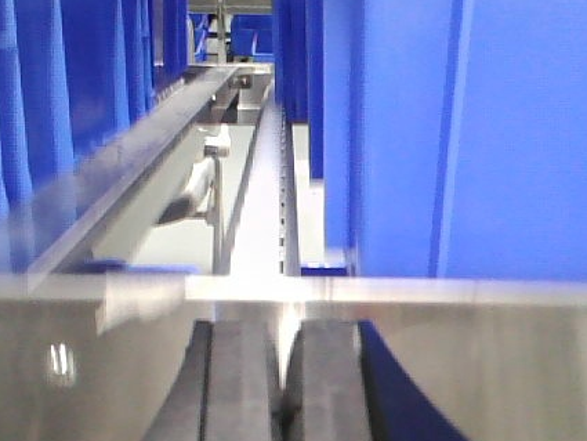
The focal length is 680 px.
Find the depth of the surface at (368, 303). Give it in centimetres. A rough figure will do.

Depth: 23 cm.

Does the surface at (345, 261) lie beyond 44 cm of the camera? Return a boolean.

false

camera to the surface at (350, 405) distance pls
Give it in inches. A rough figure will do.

The surface at (350, 405) sits about 4 in away.

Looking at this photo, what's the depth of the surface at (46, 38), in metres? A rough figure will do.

The surface at (46, 38) sits about 0.35 m away.

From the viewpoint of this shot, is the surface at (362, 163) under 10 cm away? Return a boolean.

false

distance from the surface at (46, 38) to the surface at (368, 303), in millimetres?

I'd say 231 mm.

